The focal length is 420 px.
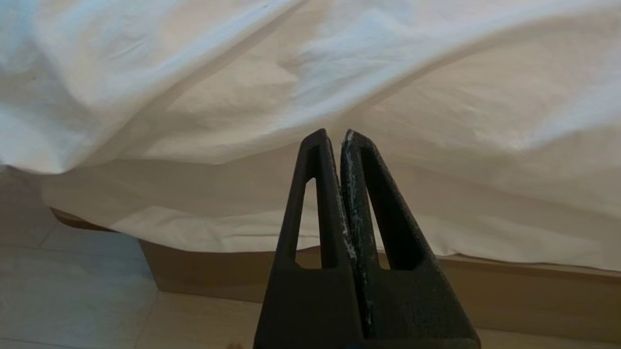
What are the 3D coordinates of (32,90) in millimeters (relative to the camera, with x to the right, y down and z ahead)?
(-246, -75, 361)

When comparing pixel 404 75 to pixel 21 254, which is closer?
pixel 404 75

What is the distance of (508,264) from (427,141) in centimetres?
24.0

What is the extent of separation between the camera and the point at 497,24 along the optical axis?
12.35 inches

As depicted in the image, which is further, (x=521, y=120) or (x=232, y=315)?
(x=232, y=315)

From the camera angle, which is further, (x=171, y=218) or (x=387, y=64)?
(x=171, y=218)

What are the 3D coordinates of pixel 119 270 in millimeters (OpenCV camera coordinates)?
(-391, 195, 850)

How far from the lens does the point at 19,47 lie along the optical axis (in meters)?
0.355

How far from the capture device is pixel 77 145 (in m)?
0.359

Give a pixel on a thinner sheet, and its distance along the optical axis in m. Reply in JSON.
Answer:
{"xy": [475, 210], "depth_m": 0.446}

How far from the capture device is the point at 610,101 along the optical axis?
32.5 centimetres

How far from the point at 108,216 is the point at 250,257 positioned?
21.6cm

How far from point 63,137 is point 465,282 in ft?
1.778

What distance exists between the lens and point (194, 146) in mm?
384

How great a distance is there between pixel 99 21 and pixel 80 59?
3.9cm

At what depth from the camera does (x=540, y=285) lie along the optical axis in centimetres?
59.9

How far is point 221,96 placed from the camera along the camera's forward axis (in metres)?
0.358

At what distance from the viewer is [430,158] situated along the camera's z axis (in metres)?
0.361
